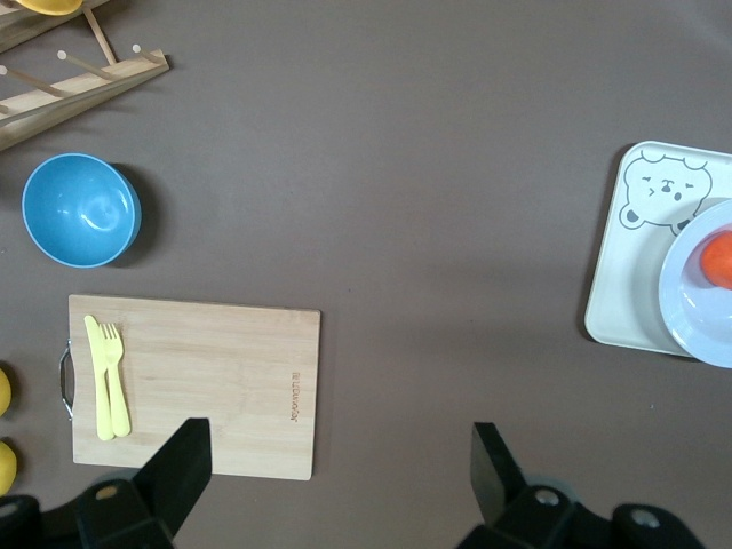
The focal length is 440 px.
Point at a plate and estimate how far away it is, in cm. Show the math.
Pixel: (694, 305)
Endpoints: (695, 219), (695, 357)
Size in the image = 357 - 219 = 138 px
Physical size ≈ 18.6 cm
Distance = focal length × physical size / size in the image = 440 × 18.6 / 138 = 59.3 cm
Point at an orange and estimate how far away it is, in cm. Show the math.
Pixel: (715, 260)
Endpoints: (715, 236), (715, 285)
Size in the image = 285 - 236 = 49 px
Physical size ≈ 6.2 cm
Distance = focal length × physical size / size in the image = 440 × 6.2 / 49 = 55.7 cm
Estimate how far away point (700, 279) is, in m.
0.58
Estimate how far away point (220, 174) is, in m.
0.57
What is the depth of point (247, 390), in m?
0.59
